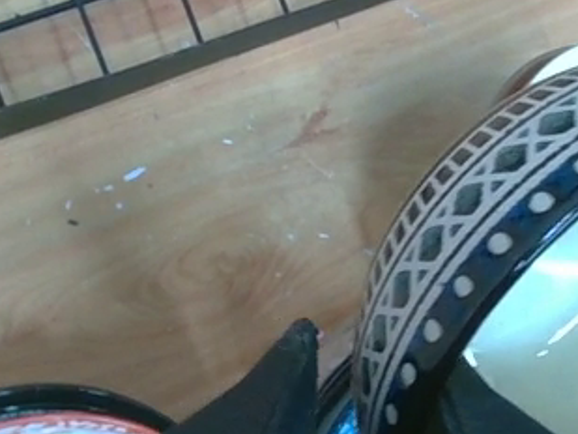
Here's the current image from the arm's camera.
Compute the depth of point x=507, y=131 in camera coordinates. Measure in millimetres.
Around 115 mm.

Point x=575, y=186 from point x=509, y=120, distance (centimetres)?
Roughly 2.1 cm.

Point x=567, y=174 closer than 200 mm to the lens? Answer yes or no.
Yes

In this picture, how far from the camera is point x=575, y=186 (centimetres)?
9.9 cm.

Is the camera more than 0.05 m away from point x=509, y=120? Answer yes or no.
Yes

